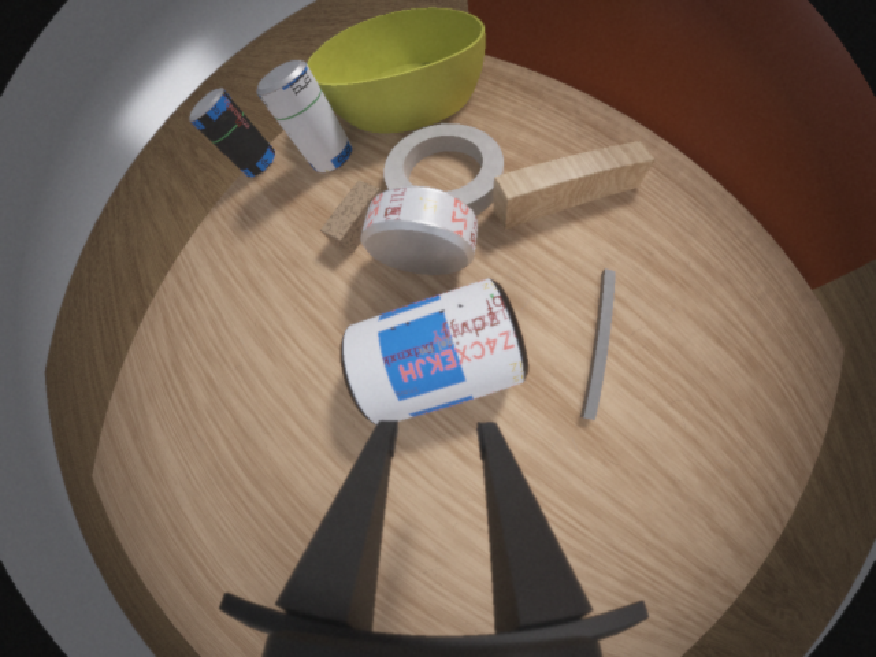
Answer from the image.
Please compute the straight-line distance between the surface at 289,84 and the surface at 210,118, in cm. approximately 13.0cm
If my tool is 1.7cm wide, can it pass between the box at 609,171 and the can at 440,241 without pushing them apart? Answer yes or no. yes
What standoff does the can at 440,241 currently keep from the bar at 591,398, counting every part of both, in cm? approximately 11.1cm
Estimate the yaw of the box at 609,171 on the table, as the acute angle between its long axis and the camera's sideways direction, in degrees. approximately 20°
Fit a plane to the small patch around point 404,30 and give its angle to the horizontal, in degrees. approximately 82°
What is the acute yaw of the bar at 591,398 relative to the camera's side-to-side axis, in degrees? approximately 76°
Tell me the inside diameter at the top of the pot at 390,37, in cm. approximately 20.6cm
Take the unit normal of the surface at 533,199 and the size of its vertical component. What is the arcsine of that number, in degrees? approximately 1°
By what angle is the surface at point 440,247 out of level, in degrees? approximately 90°
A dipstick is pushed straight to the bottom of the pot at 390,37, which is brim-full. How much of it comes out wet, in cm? approximately 8.9cm
